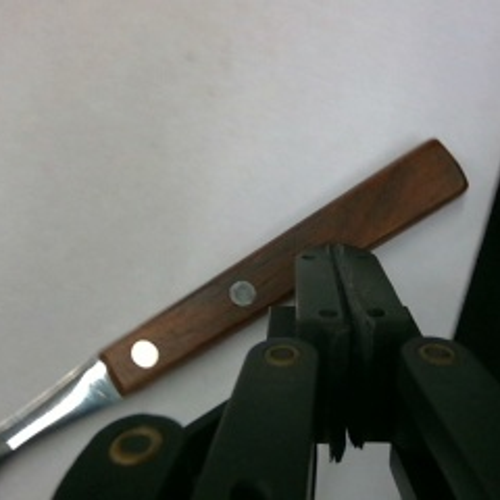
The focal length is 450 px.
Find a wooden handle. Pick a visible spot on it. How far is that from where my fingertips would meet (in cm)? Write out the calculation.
Where the fingertips would meet: pixel (334, 280), depth ≈ 11.4 cm
Wooden handle: pixel (411, 188), depth ≈ 9.7 cm
Forward = object depth - fingertip depth = 9.7 - 11.4 = -1.7 cm
Right of the fingertips ≈ 1.5 cm
Down from the fingertips ≈ -2.1 cm
Total distance = √(forward² + right² + down²) = √((-1.7)² + 1.5² + (-2.1)²) = 3.1 cm
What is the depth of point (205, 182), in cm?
11.8
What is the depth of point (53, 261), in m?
0.116
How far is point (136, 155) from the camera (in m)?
0.119
